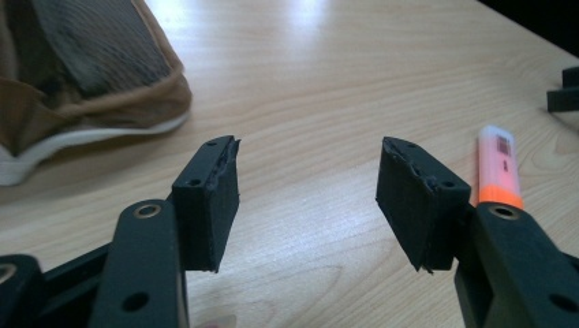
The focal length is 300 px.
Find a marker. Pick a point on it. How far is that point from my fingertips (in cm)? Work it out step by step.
Where the fingertips would meet: at (302, 151), depth ≈ 10.8 cm
Marker: at (499, 167), depth ≈ 21.2 cm
Ahead = object depth - fingertip depth = 21.2 - 10.8 = 10.4 cm
Right of the fingertips ≈ 14.6 cm
Down from the fingertips ≈ 0.7 cm
Straight-line distance = sqrt(ahead^2 + right^2 + down^2) = sqrt(10.4^2 + 14.6^2 + 0.7^2) = 17.9 cm
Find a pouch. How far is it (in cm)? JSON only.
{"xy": [82, 67], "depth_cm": 14.0}
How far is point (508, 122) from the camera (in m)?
0.287
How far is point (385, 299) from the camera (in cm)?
14.8
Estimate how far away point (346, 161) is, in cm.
20.4
